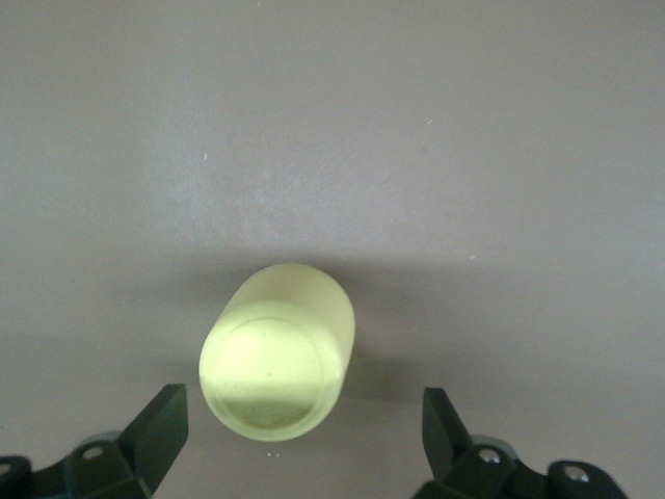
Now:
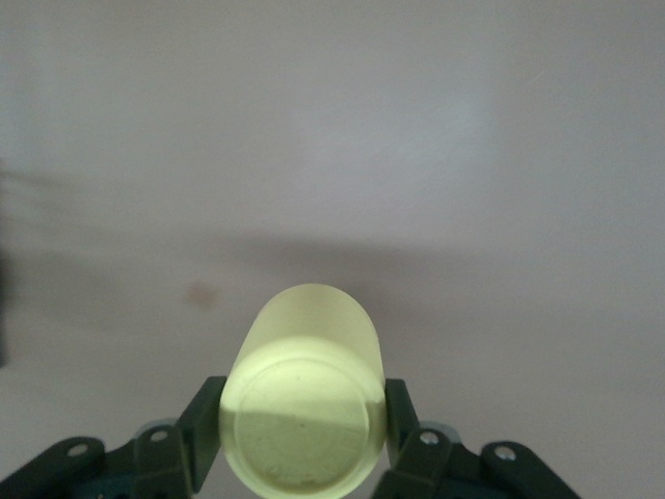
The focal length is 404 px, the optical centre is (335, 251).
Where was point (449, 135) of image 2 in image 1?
[66, 257]
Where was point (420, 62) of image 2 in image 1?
[15, 147]
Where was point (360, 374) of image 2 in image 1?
moved
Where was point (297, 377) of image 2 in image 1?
moved
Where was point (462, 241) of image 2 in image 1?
[98, 419]
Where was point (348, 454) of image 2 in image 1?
moved
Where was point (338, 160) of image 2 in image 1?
out of view
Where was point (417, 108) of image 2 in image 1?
[14, 215]
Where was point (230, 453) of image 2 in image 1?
moved
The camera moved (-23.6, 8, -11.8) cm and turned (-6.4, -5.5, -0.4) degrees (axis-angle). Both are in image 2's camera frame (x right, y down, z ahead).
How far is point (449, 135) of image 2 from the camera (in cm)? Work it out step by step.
In image 1: (66, 257)
Lens distortion: small
Corrected for the turn = (66, 257) rotated by (6.4, 5.5, 0.4) degrees = (118, 211)
Shift in x = 118 - 449 = -331 px
Pixels from centre = 118 - 335 = -217 px
Depth = (focal length * move right - pixels from centre * move ahead) / shift = (404 * (-23.6) - (-217) * (-11.8)) / (-331) = (-9534.4 - 2560.6) / (-331) = -12095 / (-331) = 36.5 cm
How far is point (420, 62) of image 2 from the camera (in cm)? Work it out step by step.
In image 1: (15, 147)
Lens distortion: small
Corrected for the turn = (15, 147) rotated by (6.4, 5.5, 0.4) degrees = (65, 104)
Shift in x = 65 - 420 = -355 px
Pixels from centre = 65 - 335 = -270 px
Depth = (focal length * move right - pixels from centre * move ahead) / shift = (404 * (-23.6) - (-270) * (-11.8)) / (-355) = (-9534.4 - 3186) / (-355) = -12720.4 / (-355) = 35.8 cm
